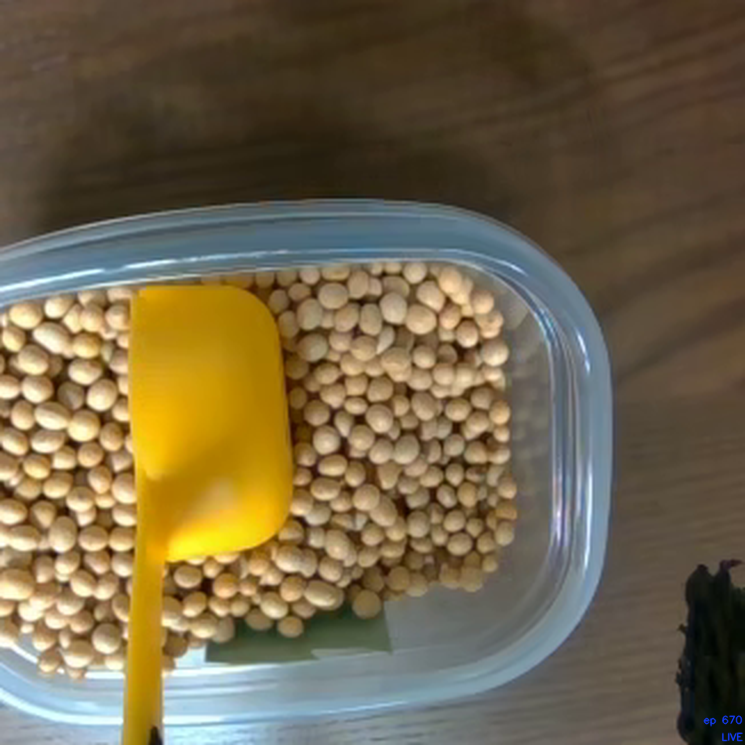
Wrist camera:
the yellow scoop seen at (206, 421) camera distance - 155mm
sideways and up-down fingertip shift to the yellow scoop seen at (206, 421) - left 17mm, up 4mm
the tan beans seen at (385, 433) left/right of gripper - right
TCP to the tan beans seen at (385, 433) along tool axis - 95mm
